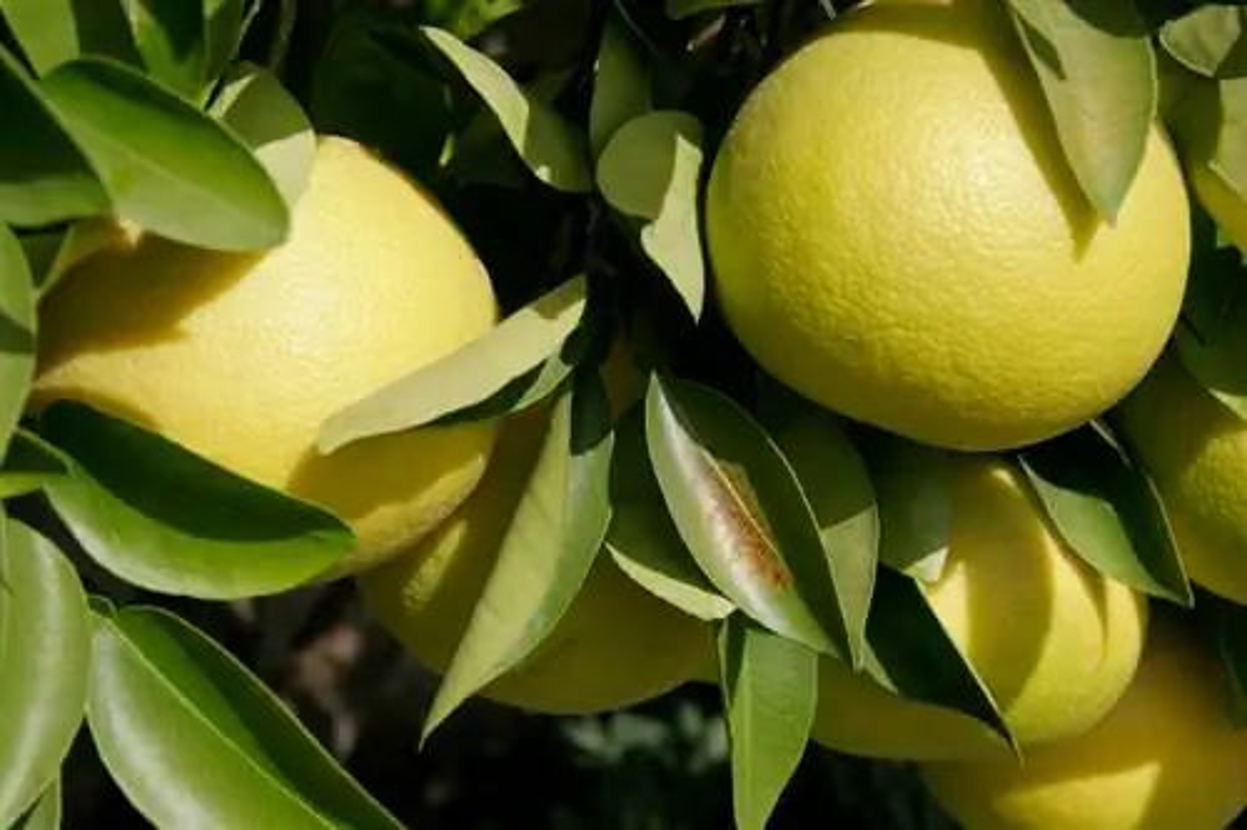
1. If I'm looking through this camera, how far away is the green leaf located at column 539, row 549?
Around 104.7 cm
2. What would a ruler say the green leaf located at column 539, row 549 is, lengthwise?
Around 11.1 cm
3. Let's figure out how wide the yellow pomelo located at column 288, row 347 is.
Around 12.0 cm
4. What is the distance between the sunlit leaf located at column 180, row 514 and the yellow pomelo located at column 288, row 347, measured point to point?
Around 5.4 cm
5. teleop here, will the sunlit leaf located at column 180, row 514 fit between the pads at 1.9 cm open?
No
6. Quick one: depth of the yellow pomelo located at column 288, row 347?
Around 99.4 cm
